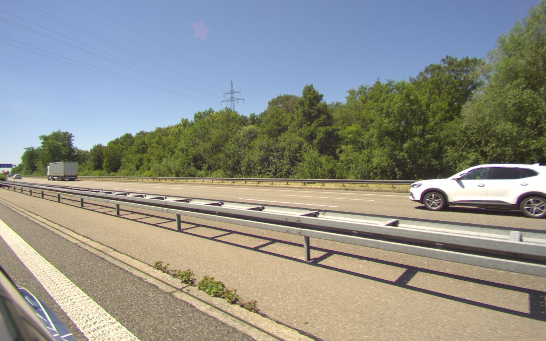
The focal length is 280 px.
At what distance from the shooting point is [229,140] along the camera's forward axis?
50333 mm

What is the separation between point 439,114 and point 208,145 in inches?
1316

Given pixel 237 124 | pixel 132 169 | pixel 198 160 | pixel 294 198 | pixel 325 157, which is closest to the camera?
pixel 294 198

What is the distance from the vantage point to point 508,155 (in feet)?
66.8

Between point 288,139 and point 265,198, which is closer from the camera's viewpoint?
point 265,198

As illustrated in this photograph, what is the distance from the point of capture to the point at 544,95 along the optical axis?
17947 millimetres

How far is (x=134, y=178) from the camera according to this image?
165ft

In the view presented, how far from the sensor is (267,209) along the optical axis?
1091cm

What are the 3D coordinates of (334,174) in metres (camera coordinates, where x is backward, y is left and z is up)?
(-27.98, -6.50, -0.43)

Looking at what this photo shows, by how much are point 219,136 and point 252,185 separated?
18.6m

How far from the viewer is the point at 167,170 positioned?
47.9 metres

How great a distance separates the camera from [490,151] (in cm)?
1986

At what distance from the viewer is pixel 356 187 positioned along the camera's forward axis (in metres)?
22.7

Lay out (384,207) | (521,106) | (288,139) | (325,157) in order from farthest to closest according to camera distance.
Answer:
1. (325,157)
2. (288,139)
3. (521,106)
4. (384,207)

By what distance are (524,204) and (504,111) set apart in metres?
14.4

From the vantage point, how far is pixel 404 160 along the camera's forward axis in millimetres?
22439

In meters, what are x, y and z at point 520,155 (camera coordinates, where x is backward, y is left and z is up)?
(-18.61, -16.51, 0.91)

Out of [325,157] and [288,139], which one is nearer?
[288,139]

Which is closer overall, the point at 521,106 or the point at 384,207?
the point at 384,207

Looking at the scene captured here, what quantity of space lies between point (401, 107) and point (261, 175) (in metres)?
16.9

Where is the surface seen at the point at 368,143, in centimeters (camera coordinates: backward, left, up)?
(-2623, -922, 238)

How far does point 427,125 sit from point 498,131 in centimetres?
456

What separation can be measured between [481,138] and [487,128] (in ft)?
3.01
